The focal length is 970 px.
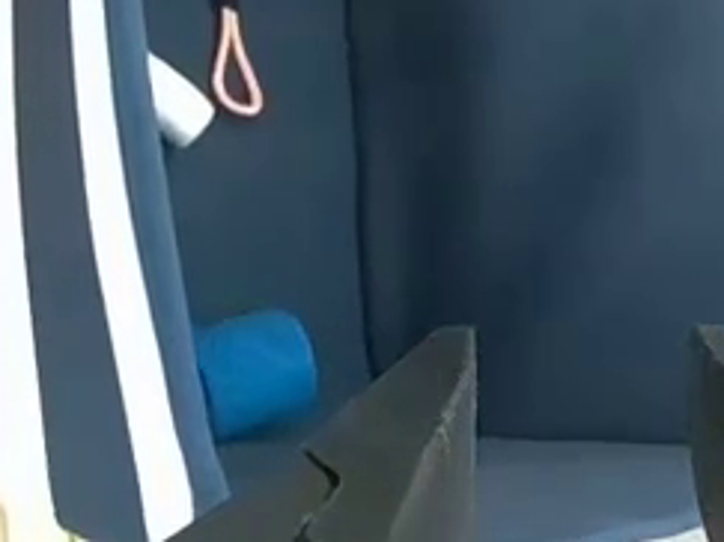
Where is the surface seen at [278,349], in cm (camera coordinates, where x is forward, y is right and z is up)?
(44.2, -3.5, -3.4)

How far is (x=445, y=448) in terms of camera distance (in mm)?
81

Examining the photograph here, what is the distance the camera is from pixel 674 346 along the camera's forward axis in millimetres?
406

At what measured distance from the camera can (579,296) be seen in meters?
0.447

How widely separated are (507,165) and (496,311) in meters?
0.075

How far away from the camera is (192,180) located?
46.7cm

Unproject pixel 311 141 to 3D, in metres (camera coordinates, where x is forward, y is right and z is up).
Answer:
(0.513, -0.025, 0.068)

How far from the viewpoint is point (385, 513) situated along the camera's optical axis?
0.066 metres

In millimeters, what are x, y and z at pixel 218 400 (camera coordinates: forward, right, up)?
(429, -59, -54)

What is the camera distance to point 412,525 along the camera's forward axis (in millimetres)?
68

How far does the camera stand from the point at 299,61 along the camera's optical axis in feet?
1.696

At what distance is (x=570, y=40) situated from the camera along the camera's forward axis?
1.552ft

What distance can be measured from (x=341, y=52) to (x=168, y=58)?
105 mm

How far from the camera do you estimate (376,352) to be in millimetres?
513
